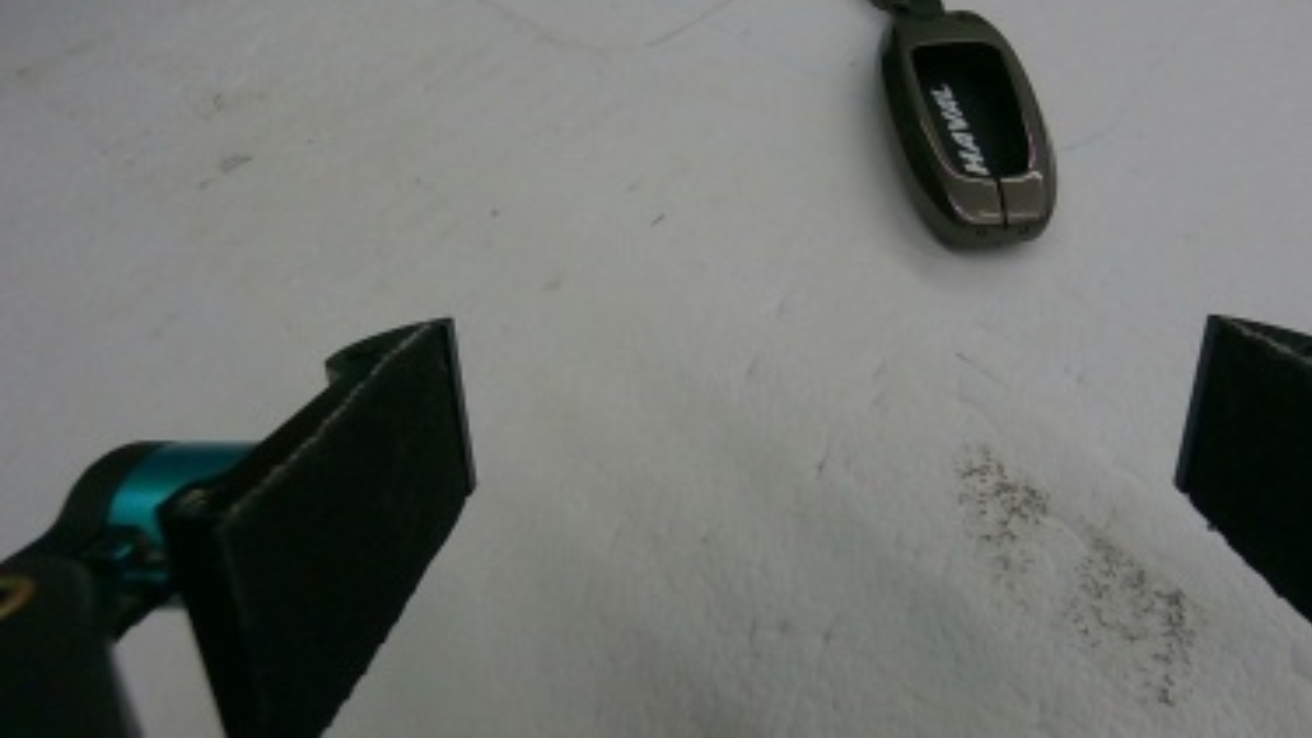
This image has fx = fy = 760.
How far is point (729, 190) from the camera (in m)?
0.20
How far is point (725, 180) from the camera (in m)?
0.21
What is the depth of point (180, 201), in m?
0.21
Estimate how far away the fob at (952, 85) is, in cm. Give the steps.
Real size ≈ 3.5 cm
Opposite edges: (889, 102), (1018, 68)
Size in pixels = √((1018 - 889)² + (102 - 68)²) = 133 px
Depth = focal length × real size / size in pixels = 760 × 3.5 / 133 = 20.0 cm
